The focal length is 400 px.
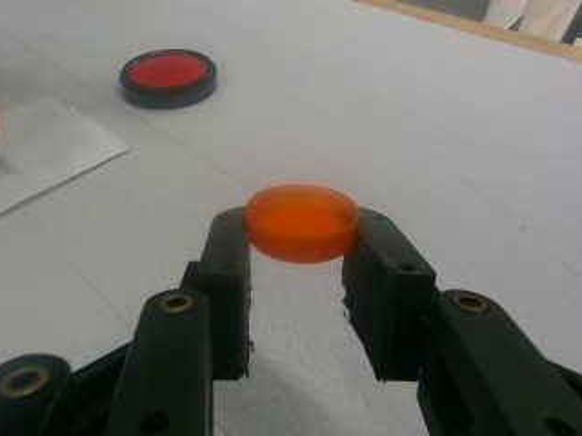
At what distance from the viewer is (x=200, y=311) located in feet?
0.216

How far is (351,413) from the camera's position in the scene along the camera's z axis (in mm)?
134

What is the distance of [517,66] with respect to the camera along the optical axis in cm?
32.9

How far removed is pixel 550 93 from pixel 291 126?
195 mm

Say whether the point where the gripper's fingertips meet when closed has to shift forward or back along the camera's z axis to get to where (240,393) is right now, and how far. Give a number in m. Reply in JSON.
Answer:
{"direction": "forward", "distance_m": 0.024}

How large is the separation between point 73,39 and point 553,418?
0.408 m

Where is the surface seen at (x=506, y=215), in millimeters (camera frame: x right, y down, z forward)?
(108, -1, 207)

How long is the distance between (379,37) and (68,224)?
30.7 cm

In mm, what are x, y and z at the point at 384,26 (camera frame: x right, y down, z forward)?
(88, -182, 380)

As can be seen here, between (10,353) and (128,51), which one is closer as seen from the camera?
(10,353)

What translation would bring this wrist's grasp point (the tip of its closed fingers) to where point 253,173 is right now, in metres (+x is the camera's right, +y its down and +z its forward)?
(-0.022, -0.031, 0.107)

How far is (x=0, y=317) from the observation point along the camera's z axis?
0.150m

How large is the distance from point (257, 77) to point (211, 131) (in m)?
0.080

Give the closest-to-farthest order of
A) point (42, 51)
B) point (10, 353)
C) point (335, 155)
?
point (10, 353), point (335, 155), point (42, 51)

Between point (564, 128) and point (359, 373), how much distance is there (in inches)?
8.94

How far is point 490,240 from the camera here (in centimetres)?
19.4

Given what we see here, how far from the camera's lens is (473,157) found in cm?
24.0

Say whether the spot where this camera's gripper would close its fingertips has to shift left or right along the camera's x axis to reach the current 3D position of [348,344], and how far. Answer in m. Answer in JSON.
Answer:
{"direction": "right", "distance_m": 0.021}

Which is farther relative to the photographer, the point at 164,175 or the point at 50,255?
the point at 164,175

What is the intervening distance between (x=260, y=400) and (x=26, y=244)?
130 mm

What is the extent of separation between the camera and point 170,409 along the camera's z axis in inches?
1.83

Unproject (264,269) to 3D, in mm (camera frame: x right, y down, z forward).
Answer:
(-12, 23, 174)

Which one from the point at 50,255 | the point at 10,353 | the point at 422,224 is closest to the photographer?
the point at 10,353

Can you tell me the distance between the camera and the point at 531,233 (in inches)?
7.83

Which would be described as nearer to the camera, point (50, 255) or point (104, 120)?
point (50, 255)

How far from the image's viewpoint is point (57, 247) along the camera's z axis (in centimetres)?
17.5

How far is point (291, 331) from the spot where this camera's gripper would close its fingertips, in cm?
5.6
